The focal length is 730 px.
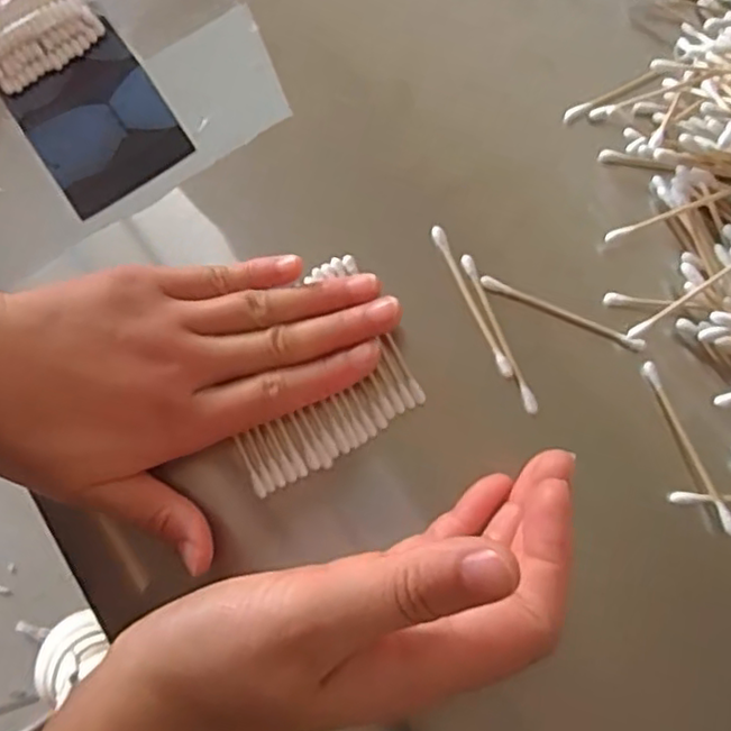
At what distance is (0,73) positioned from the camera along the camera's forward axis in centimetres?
34.7

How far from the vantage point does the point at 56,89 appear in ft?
1.15

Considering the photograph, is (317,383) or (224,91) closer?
(317,383)

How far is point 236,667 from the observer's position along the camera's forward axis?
0.616ft

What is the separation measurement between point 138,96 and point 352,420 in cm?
18.7

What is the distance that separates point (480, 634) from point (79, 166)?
0.27 m

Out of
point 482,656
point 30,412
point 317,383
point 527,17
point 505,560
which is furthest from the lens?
point 527,17

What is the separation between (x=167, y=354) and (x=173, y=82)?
14.5 cm

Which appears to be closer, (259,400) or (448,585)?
(448,585)

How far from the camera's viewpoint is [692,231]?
297 mm

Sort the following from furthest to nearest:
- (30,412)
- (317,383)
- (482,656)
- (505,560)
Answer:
1. (317,383)
2. (30,412)
3. (482,656)
4. (505,560)

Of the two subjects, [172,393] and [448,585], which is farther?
[172,393]

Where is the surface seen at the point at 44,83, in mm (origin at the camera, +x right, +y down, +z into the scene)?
(-153, -135, 350)

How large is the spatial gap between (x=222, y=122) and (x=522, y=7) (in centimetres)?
15.0

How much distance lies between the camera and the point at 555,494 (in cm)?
22.2

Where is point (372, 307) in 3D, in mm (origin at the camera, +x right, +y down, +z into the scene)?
(3, -23, 291)

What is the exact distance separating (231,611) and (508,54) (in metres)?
0.27

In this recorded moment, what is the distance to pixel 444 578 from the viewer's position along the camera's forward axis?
0.613ft

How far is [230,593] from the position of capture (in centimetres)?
20.2

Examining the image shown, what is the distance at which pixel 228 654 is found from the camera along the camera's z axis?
0.19 meters

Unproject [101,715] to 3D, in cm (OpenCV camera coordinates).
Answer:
(-7.0, 9.3, 19.9)

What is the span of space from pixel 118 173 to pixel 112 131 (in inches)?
0.89

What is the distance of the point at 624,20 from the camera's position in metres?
0.34
